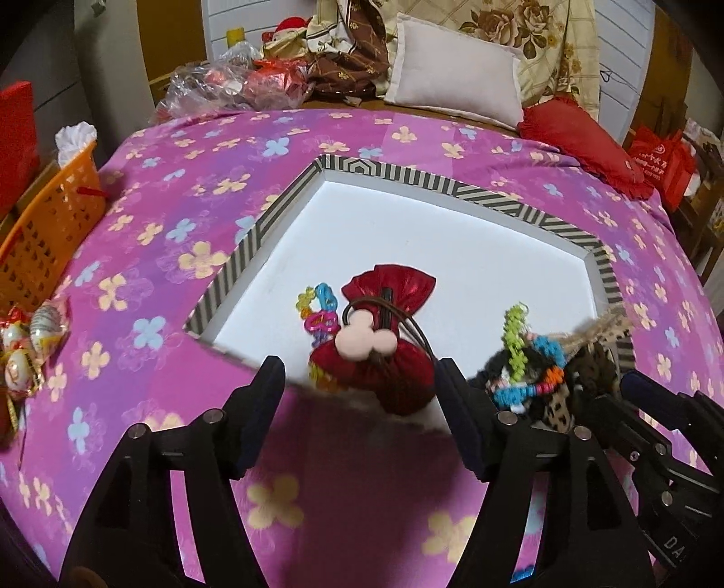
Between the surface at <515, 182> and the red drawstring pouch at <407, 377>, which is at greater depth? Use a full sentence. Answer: Between the red drawstring pouch at <407, 377> and the surface at <515, 182>, the one that lies farther from the camera is the surface at <515, 182>.
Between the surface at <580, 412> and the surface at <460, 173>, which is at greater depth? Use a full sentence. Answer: Between the surface at <460, 173> and the surface at <580, 412>, the one that lies farther from the camera is the surface at <460, 173>.
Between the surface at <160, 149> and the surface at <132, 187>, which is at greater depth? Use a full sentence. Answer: Between the surface at <132, 187> and the surface at <160, 149>, the one that lies farther from the camera is the surface at <160, 149>.
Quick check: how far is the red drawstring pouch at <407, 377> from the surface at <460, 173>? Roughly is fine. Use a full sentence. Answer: From the red drawstring pouch at <407, 377> to the surface at <460, 173> it is 11 in.
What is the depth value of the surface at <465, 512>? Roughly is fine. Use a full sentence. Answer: The z-distance from the camera to the surface at <465, 512> is 5 in.
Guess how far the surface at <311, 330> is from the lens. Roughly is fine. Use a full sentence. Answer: Seen from the camera, the surface at <311, 330> lies at a depth of 7 in.
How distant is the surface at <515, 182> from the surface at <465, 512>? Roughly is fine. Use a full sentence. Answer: In the real scene, the surface at <465, 512> and the surface at <515, 182> are separated by 16 in, point to point.
